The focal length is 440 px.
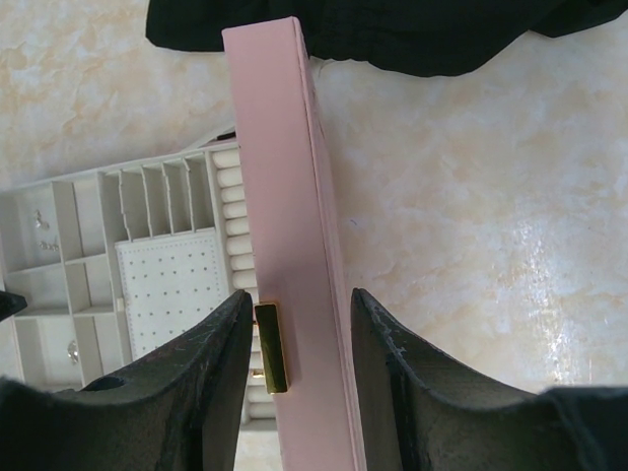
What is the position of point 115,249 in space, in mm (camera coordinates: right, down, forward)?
(-170, 12, 373)

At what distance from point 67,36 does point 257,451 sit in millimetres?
477

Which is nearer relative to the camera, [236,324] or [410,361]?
[410,361]

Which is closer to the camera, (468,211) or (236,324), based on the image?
(236,324)

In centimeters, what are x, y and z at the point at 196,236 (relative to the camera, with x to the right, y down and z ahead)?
(-9.5, 0.0, 35.2)

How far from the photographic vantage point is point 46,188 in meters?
0.439

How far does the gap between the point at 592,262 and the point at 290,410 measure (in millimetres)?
299

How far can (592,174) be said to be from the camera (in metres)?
0.341

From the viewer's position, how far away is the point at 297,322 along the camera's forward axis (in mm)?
155

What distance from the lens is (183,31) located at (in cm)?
41.1

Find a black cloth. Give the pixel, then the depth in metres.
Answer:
[390, 20], 0.317 metres

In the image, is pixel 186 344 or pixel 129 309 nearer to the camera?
pixel 186 344

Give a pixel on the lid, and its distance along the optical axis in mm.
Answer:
(278, 142), 149 mm

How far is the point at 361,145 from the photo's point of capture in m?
0.388

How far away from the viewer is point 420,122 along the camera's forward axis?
1.227 ft

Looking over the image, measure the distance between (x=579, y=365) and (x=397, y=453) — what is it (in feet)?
1.150

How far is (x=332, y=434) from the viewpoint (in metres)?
0.159

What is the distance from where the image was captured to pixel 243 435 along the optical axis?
1.431ft

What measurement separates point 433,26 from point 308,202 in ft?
0.749
